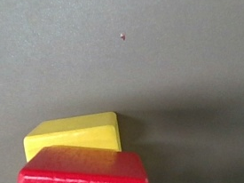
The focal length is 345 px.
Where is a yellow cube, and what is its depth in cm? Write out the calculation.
Pixel: (74, 133)
Opposite edges: (24, 141), (119, 131)
Apparent span = sqrt((119 - 24)**2 + (141 - 131)**2) = 96 px
Actual span ~ 5.3 cm
Depth = focal length * actual span / apparent span = 345 * 5.3 / 96 = 19.0 cm
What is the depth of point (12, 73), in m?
0.219
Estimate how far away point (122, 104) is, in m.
0.220
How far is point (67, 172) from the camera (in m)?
0.131
